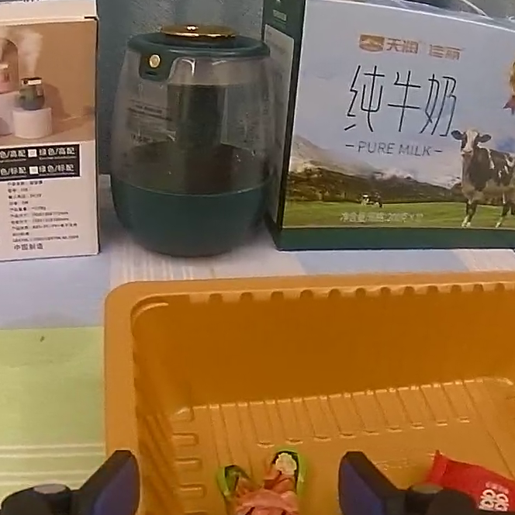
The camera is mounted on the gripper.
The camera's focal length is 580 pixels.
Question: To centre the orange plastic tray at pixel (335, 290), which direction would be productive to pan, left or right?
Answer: right

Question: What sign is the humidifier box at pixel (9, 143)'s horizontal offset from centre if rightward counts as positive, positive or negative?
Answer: negative

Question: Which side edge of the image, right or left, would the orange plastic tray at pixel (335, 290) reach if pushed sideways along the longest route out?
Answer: left

